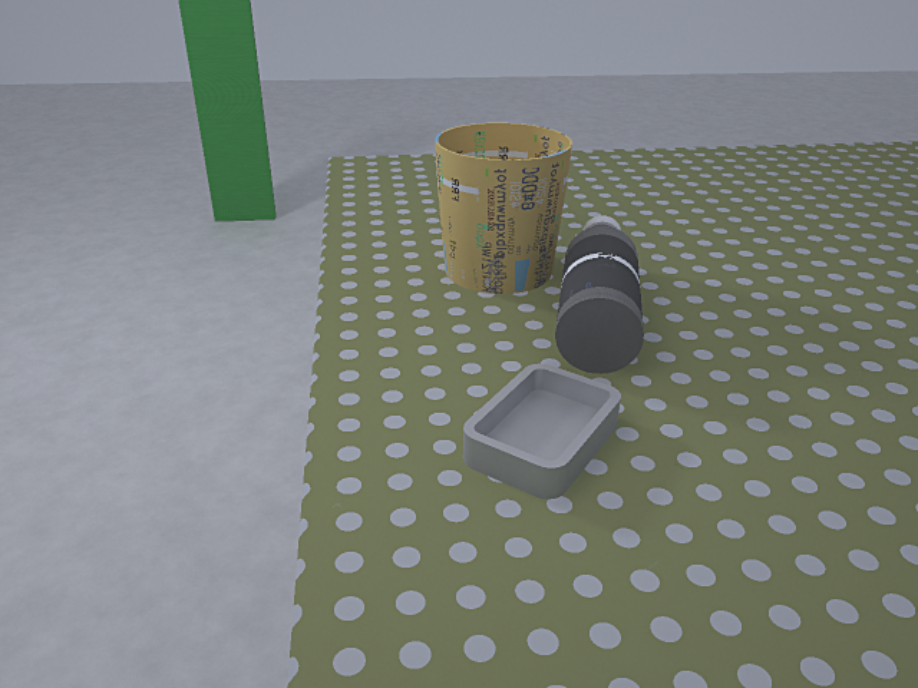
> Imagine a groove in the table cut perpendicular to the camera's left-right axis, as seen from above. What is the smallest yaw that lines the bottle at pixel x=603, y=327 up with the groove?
10°
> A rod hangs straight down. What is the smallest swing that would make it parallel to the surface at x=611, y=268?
79°
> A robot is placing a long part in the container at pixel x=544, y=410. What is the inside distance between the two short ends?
7.2cm
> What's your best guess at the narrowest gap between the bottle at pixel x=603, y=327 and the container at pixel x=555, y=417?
2.6cm
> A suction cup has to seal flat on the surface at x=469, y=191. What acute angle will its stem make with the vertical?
87°
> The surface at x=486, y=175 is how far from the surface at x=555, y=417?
18.0cm
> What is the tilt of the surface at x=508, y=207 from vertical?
4°
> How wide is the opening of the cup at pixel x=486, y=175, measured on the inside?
9.4cm
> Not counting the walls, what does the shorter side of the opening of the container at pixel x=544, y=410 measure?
4.7cm
